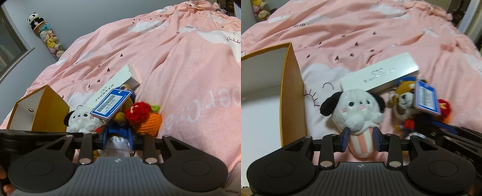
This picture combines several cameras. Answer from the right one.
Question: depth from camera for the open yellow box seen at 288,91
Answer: roughly 13.5 cm

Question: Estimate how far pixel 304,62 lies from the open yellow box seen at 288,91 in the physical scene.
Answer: roughly 14.7 cm

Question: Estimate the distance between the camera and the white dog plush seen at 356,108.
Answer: roughly 17.4 cm

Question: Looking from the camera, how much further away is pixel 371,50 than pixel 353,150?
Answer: roughly 13.8 cm

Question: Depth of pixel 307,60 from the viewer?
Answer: roughly 25.4 cm

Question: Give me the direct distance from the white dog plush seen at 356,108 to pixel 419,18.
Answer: roughly 70.6 cm

